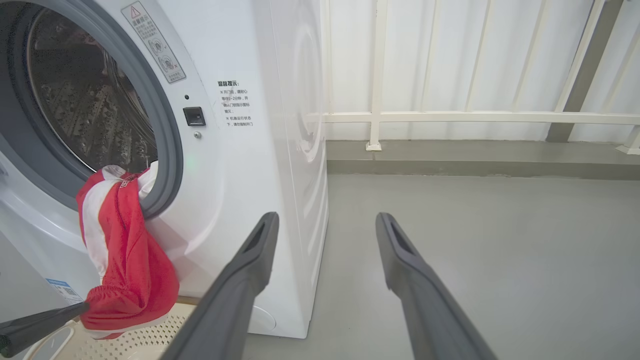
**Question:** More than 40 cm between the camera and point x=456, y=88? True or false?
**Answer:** true

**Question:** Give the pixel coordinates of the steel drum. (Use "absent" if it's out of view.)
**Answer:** x=90, y=100

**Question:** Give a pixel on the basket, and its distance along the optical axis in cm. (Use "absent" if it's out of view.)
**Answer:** x=144, y=340, 48 cm

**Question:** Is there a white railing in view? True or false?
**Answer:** true

